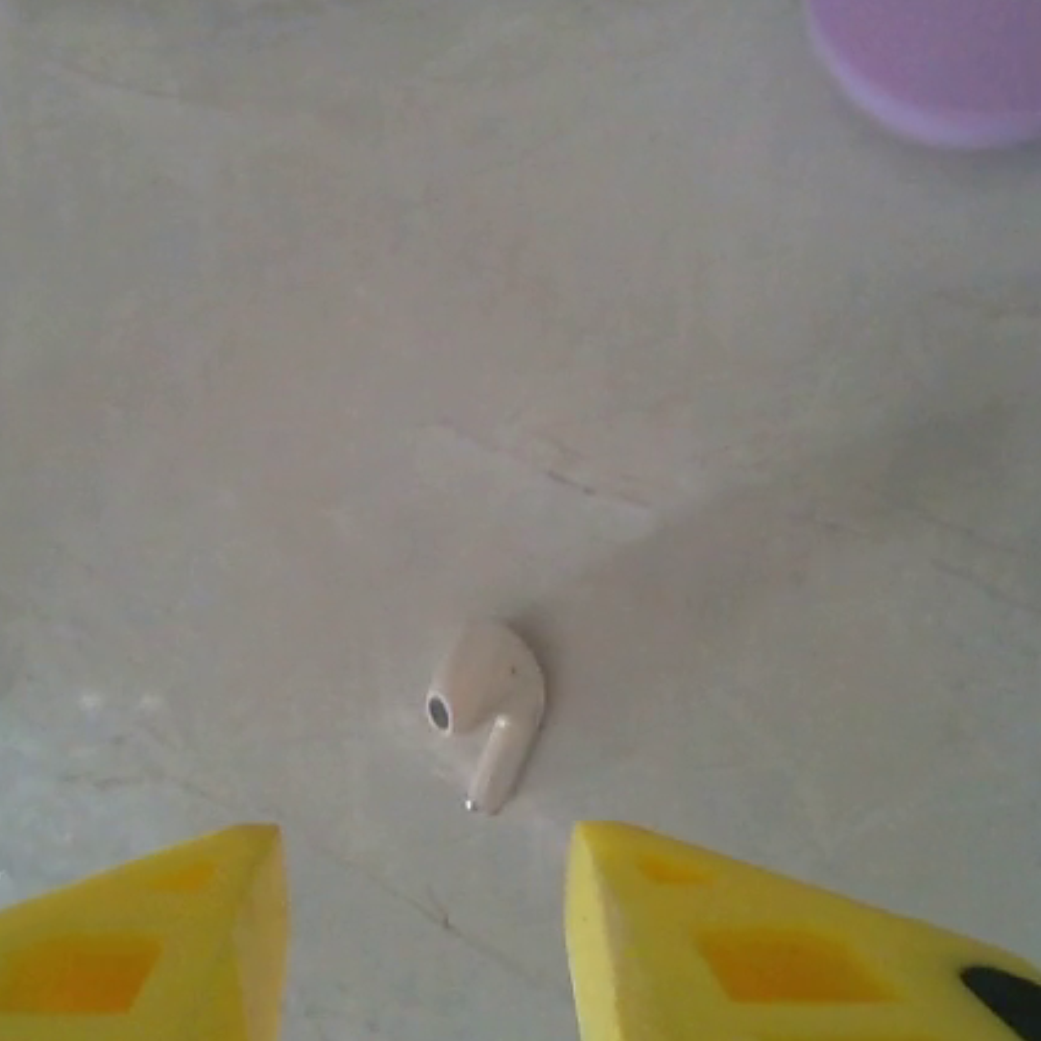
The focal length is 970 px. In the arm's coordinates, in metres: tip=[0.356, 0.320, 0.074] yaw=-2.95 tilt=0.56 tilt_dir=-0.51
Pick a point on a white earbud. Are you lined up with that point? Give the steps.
White earbud: pixel (486, 679)
Going straight down, the gripper lands at: (592, 698)
Gap right in the image ≈ -0.018 m
Gap up in the image ≈ 0.000 m
Image right, in the arm's axes = (cos(yaw), sin(yaw)) = (cos(-2.95), sin(-2.95)) = (-0.982, -0.190)
Image up, in the arm's axes = (-sin(yaw), cos(yaw)) = (0.190, -0.982)
Move = gap right · image right + gap up · image up = -0.018 · (-0.982, -0.190) + 0.000 · (0.190, -0.982) = (0.018, 0.003) m
New position = tip + move = (0.356, 0.320) + (0.018, 0.003) = (0.374, 0.323) m
Distance to move = √(0.018² + 0.003²) = 0.018 m
Lined up (within 0.02 m)? 0.018 < 0.02, so yes
